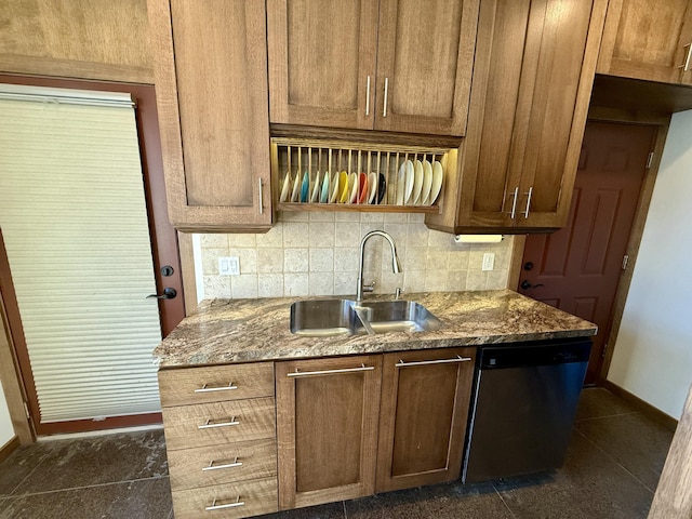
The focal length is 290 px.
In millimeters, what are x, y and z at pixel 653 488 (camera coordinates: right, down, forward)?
(1751, 1302, 1628)

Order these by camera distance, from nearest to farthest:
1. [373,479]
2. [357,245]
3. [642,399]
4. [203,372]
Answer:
1. [203,372]
2. [373,479]
3. [357,245]
4. [642,399]

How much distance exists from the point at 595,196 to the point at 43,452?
4.08 meters

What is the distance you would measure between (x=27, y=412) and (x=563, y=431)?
3.16 m

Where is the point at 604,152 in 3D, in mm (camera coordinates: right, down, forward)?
(1883, -775, 2080)

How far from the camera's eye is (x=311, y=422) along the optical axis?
1.28m

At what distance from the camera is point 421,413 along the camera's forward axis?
1.39 meters

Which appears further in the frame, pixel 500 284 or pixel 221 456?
pixel 500 284

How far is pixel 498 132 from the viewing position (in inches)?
55.2

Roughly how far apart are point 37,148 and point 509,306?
2769 millimetres

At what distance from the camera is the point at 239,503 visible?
126 cm

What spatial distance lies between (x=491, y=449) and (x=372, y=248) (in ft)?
4.10

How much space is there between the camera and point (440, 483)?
162 cm

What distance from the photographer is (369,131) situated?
133cm

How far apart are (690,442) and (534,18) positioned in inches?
65.2

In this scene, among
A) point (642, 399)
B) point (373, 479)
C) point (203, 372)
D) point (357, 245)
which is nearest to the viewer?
point (203, 372)

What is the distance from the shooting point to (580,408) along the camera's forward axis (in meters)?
2.27

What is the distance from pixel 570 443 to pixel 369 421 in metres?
1.63

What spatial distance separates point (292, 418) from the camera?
48.9 inches

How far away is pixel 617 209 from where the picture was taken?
2191 mm

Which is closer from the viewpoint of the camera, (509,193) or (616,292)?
(509,193)

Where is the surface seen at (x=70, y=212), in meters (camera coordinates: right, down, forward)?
(-1.54, -0.26, 1.60)

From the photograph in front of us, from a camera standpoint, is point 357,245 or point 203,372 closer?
point 203,372
